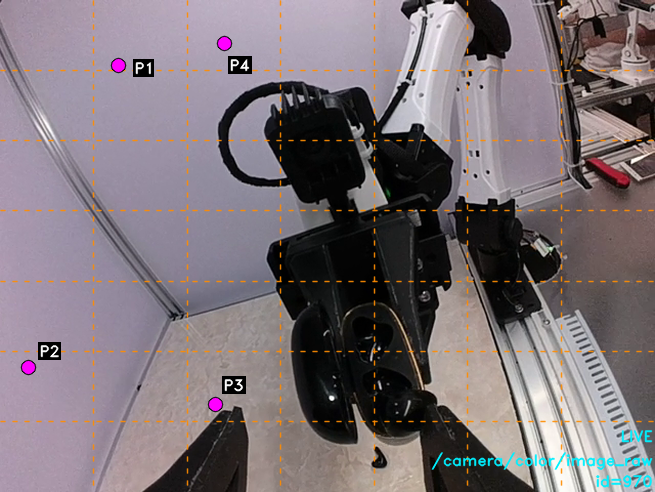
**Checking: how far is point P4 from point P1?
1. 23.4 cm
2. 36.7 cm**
1

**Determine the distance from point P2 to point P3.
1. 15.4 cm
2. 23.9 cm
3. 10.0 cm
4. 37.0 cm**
4

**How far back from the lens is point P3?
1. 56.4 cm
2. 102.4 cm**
1

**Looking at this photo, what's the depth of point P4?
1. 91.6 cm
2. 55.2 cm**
2

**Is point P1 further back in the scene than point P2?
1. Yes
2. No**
1

